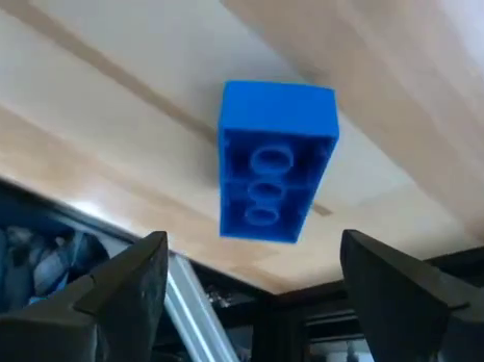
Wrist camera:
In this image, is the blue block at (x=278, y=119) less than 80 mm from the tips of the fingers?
yes
